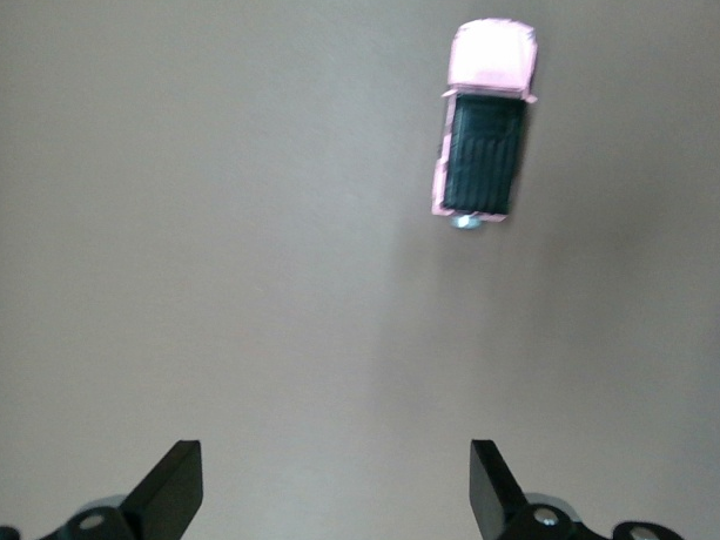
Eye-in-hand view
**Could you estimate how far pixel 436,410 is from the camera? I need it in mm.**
Approximately 357 millimetres

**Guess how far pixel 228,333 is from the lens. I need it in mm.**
Approximately 369 millimetres

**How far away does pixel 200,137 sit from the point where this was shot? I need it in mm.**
Approximately 338 millimetres

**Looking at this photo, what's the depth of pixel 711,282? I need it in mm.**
Approximately 308 millimetres

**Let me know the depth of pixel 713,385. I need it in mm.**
Approximately 322 millimetres

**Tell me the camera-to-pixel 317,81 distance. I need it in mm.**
Approximately 318 millimetres

